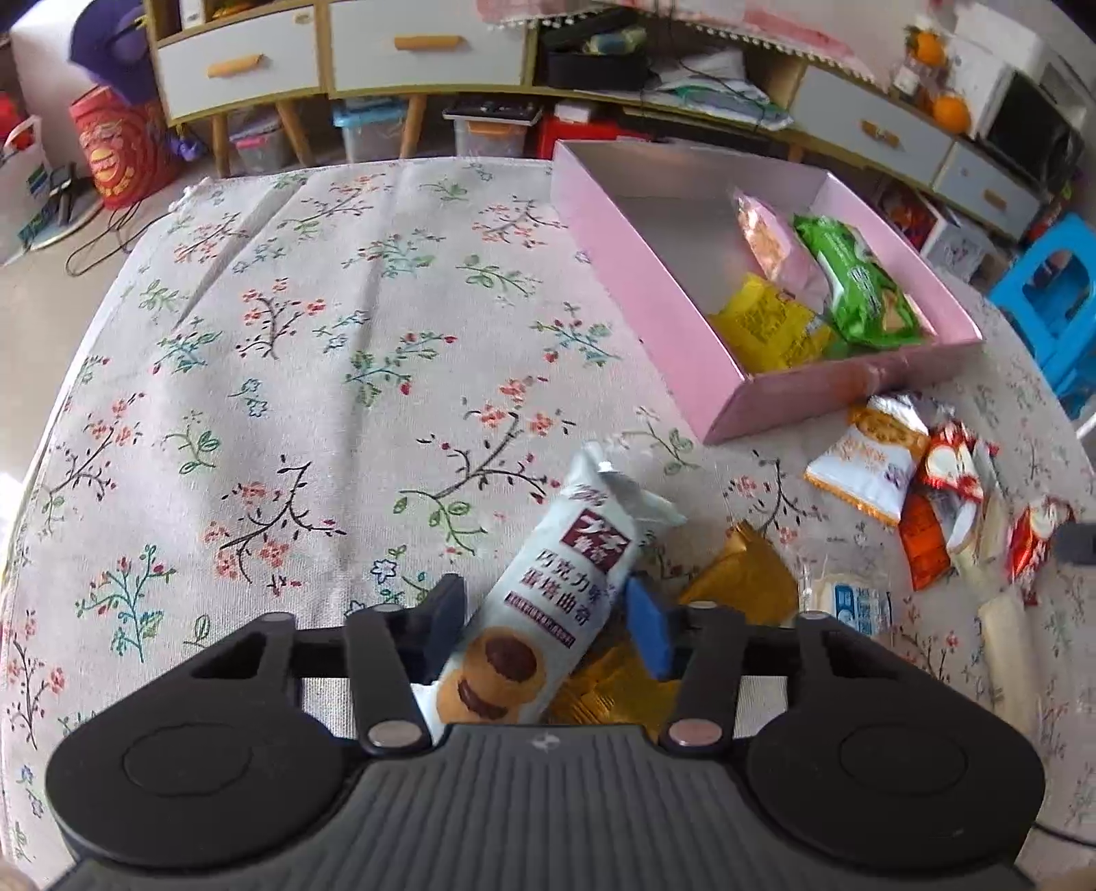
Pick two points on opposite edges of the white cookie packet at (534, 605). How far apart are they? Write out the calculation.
Physical size ≈ 3.2 cm
Edge pixels: (499, 580), (588, 646)
Apparent size = sqrt((588 - 499)^2 + (646 - 580)^2) = 111 px
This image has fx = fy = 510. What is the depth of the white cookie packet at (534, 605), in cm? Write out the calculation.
Depth = focal length * physical size / apparent size = 510 * 3.2 / 111 = 14.7 cm
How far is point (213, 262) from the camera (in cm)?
24.2
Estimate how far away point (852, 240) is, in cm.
25.7
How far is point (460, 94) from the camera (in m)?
0.821
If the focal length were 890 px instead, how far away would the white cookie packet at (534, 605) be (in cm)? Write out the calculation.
Depth = focal length * physical size / apparent size = 890 * 3.2 / 111 = 25.7 cm
